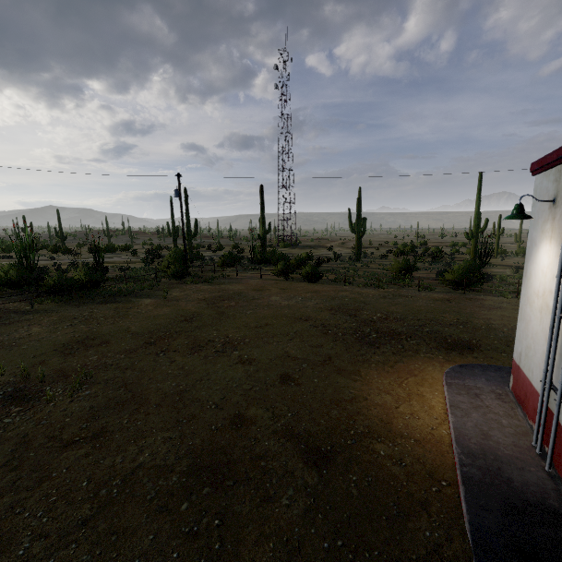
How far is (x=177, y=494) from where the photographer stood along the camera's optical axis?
438cm

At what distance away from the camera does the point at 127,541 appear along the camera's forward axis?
12.2 ft

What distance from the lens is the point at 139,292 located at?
19.4 meters

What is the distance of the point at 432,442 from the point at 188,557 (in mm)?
4297

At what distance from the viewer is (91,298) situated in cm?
1777

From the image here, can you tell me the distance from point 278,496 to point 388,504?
158 centimetres

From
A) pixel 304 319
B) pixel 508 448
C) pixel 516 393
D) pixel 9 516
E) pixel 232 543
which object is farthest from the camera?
pixel 304 319

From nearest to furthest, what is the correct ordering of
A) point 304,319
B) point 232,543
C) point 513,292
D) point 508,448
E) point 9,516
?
point 232,543
point 9,516
point 508,448
point 304,319
point 513,292

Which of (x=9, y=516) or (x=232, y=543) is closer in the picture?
(x=232, y=543)

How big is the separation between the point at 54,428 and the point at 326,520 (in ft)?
18.3

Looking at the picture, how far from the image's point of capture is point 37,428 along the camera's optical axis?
5.97 meters

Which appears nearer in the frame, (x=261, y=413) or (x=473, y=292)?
(x=261, y=413)

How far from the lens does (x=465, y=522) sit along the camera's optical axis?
3801 millimetres

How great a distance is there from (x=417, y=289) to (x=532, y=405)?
50.1 ft

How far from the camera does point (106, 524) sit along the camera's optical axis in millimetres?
3943

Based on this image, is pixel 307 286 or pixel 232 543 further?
pixel 307 286

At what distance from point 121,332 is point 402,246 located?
233 feet

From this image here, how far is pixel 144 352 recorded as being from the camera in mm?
9720

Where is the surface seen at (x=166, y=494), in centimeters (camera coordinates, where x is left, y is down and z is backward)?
(171, 319, -437)

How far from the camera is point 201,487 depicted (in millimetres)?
4473

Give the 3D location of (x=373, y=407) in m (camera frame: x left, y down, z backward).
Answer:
(-2.00, 2.76, -6.33)

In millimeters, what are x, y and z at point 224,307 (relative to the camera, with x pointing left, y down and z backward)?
(2931, 1433, -15380)

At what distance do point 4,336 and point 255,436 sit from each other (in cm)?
1178
